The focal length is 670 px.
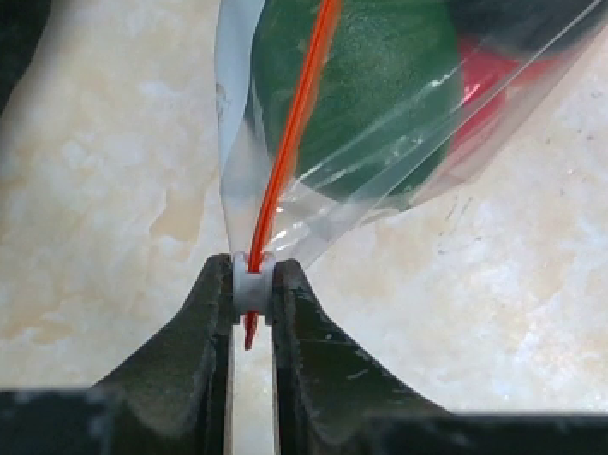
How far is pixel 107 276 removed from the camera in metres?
0.40

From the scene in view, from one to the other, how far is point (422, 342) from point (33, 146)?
0.26 m

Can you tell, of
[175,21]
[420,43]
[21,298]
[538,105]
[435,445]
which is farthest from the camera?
[21,298]

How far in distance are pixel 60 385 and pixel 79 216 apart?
107 millimetres

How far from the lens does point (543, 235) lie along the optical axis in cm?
35.9

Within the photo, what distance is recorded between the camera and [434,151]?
180 millimetres

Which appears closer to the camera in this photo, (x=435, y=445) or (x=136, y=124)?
(x=435, y=445)

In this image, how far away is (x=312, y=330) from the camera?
0.11 meters

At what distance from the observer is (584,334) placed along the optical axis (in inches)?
14.12

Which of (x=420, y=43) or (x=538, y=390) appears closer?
(x=420, y=43)

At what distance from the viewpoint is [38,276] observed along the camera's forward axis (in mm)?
411

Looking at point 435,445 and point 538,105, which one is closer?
point 435,445

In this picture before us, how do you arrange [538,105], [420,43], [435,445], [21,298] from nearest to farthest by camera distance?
[435,445], [420,43], [538,105], [21,298]

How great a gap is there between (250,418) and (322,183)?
0.26 meters

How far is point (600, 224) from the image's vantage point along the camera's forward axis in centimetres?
35.4

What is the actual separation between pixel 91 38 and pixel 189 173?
105mm

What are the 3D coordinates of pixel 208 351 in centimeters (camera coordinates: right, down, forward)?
(-1.4, 1.8, 9.6)

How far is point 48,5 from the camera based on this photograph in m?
0.35

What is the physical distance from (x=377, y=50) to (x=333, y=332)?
0.304 feet

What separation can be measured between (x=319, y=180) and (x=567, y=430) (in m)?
0.14

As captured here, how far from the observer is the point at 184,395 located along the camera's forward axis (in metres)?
0.08

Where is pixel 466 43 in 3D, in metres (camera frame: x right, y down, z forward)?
(0.044, -0.050, 0.182)

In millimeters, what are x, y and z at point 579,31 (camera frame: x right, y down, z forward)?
(76, -54, 187)
